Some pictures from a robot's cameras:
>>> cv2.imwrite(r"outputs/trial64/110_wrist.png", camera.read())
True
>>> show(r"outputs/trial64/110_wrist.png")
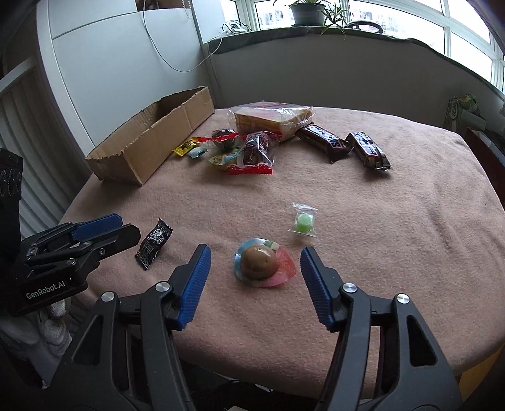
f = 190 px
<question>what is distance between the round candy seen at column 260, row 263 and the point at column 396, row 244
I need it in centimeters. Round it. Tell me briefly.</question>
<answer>I get 12 cm.</answer>
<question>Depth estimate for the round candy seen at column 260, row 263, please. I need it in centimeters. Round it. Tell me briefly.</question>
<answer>Somewhere near 14 cm.</answer>
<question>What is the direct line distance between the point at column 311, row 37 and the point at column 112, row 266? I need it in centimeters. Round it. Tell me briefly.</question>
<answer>Around 85 cm.</answer>
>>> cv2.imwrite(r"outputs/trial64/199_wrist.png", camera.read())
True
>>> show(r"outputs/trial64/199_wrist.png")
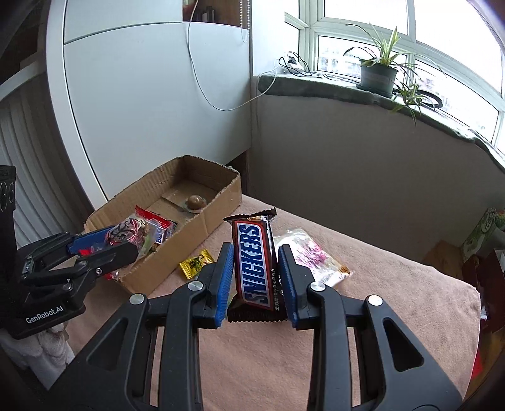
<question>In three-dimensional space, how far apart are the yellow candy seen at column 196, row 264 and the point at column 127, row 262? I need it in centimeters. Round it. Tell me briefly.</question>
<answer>~14 cm</answer>
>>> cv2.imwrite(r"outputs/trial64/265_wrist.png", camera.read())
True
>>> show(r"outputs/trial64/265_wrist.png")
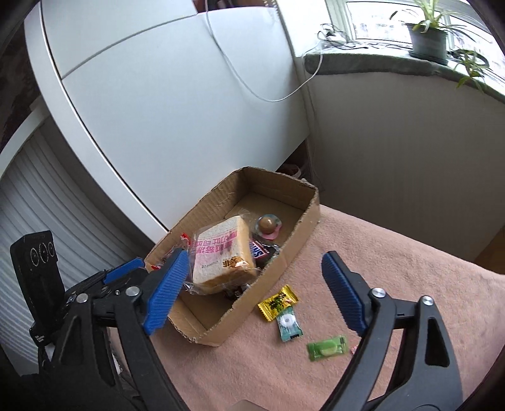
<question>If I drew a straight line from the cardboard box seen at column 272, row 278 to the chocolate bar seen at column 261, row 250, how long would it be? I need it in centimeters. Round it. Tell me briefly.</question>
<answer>5 cm</answer>
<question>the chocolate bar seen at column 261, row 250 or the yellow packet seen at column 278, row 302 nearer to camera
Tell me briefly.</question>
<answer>The yellow packet, it seems.</answer>
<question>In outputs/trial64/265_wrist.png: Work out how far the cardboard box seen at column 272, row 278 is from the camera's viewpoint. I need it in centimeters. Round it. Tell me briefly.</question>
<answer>Estimated at 23 cm.</answer>
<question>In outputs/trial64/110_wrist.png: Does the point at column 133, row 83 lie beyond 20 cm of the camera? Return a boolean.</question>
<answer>True</answer>
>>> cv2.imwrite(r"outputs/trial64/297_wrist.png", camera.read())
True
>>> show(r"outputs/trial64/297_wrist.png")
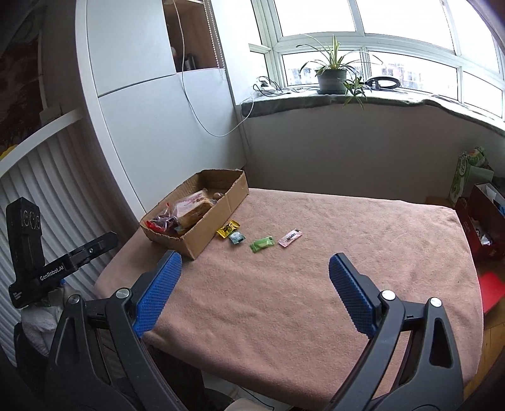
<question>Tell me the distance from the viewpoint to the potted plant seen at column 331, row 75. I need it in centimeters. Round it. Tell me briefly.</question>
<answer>65 cm or so.</answer>
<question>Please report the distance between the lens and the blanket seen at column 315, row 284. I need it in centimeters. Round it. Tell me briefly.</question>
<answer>I'd say 27 cm.</answer>
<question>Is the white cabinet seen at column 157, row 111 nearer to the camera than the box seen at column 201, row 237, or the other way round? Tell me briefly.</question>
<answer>Should be the box.</answer>
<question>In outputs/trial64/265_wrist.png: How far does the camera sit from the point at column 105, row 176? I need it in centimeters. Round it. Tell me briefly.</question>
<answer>Approximately 27 cm.</answer>
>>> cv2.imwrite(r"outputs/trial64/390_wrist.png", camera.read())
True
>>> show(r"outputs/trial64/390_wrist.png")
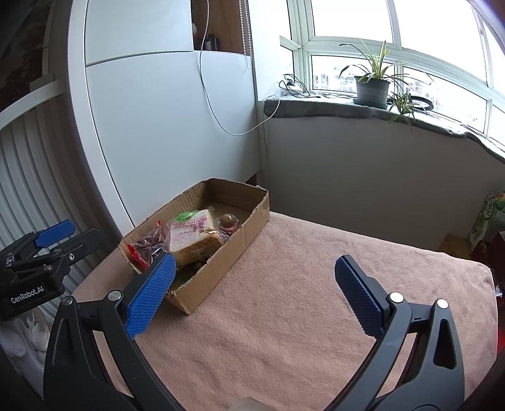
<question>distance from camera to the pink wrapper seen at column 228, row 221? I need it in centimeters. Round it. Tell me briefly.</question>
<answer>Its depth is about 37 cm.</answer>
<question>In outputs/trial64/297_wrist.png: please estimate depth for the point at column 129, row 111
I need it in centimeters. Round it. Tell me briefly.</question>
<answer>43 cm from the camera.</answer>
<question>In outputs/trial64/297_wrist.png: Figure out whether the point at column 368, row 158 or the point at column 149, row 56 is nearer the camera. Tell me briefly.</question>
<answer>Closer: the point at column 149, row 56</answer>
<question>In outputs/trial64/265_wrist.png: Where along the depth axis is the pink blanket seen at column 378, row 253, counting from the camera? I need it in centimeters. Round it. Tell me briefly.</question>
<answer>23 cm or so.</answer>
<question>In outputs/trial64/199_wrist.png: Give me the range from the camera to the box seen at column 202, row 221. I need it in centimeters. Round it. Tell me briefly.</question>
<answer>The box seen at column 202, row 221 sits about 27 cm away.</answer>
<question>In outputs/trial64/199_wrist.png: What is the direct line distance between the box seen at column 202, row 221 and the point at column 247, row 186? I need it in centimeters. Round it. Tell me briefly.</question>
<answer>Looks like 72 cm.</answer>
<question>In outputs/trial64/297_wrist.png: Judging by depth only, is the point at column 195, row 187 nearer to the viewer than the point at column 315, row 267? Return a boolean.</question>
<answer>False</answer>
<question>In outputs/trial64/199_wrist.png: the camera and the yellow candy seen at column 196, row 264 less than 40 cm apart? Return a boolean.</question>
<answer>True</answer>
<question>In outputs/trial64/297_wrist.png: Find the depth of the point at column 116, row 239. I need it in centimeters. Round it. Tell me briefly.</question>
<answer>18 cm from the camera.</answer>
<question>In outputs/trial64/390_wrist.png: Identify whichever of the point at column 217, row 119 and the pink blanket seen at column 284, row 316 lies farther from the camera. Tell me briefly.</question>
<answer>The point at column 217, row 119 is more distant.</answer>
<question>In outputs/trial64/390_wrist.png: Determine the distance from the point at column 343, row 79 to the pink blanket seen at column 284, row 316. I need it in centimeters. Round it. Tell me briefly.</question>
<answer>That's roughly 149 cm.</answer>
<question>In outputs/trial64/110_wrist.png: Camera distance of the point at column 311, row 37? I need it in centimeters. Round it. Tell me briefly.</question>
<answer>About 51 cm from the camera.</answer>
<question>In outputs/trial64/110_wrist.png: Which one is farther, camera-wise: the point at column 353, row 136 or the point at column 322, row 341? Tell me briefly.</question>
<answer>The point at column 353, row 136, it's more distant.</answer>
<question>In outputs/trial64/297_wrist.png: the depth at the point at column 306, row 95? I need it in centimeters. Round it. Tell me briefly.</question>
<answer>Approximately 73 cm.</answer>
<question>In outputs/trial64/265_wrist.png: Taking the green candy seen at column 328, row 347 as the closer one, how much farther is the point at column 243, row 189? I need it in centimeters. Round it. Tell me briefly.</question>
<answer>Roughly 22 cm farther from the camera.</answer>
